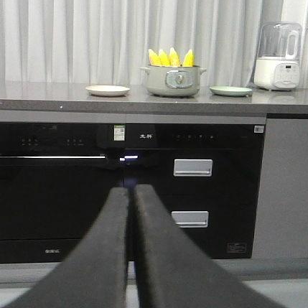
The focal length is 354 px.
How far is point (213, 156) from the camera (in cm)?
150.3
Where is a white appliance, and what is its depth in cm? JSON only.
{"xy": [278, 57], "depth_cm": 190.9}
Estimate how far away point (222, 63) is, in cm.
206.8
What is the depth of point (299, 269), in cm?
167.0
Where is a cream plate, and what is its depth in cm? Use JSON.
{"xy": [108, 91], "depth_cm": 162.1}
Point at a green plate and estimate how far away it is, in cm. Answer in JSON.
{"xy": [231, 91], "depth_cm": 163.3}
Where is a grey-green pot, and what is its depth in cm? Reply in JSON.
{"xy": [172, 82], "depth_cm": 150.3}
